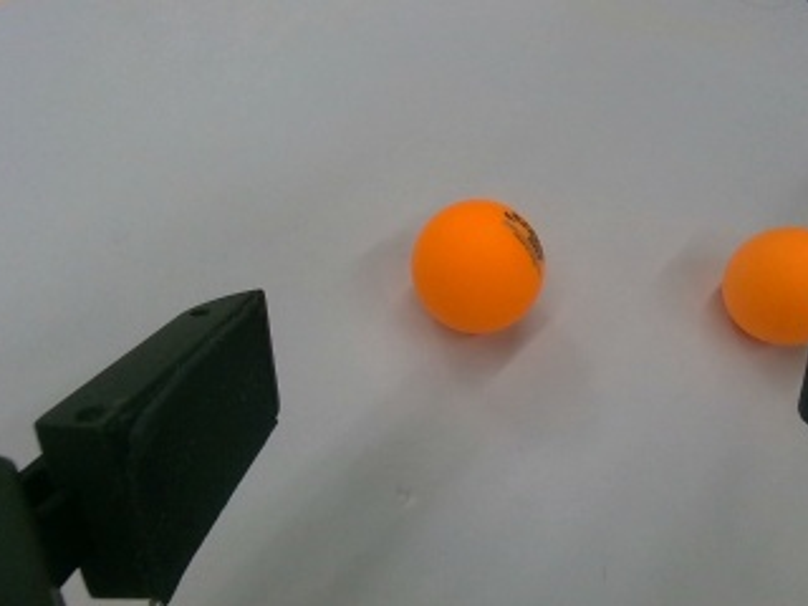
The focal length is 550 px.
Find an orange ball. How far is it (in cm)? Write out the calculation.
Pixel: (478, 248)
Edges: (478, 200), (478, 332)
Apparent size = 332 − 200 = 132 px
Physical size ≈ 3.8 cm
Distance from the camera = focal length × physical size / apparent size = 550 × 3.8 / 132 = 15.8 cm
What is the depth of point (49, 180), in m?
0.18
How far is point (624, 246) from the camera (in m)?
0.21
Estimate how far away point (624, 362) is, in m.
0.18
